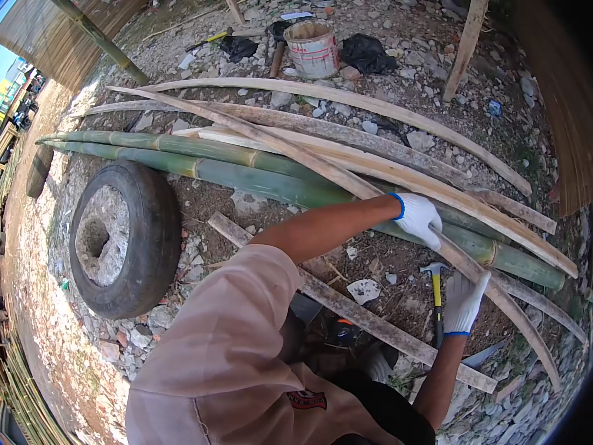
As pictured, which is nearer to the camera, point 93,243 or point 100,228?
point 93,243

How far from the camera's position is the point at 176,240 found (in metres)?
0.661

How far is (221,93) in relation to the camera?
2.636 feet

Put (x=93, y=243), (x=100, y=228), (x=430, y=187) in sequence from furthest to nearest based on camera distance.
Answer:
(x=100, y=228) → (x=93, y=243) → (x=430, y=187)

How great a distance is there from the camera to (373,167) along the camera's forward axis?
0.528 meters

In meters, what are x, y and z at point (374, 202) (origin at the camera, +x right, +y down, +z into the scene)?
(0.130, -0.032, 0.364)

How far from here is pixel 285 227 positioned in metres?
0.309

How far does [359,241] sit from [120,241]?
0.731m

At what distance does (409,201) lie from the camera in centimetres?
39.0

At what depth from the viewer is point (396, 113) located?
61.8 centimetres

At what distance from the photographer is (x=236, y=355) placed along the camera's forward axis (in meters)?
0.137

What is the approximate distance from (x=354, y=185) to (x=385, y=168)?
12.0cm

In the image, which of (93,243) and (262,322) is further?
(93,243)

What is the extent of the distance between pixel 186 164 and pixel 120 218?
0.964ft

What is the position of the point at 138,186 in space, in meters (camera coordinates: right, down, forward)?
(-0.470, -0.107, 0.560)

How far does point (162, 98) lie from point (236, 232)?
646 mm

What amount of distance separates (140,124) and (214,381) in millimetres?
1157

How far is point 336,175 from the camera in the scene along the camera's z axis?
491 mm

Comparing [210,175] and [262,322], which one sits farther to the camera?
[210,175]

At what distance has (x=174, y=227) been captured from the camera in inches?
25.41

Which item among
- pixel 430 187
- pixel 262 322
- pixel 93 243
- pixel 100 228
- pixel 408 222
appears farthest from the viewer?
pixel 100 228

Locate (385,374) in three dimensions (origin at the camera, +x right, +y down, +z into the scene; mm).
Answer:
(258, 414, 492)

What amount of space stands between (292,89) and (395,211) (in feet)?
1.896
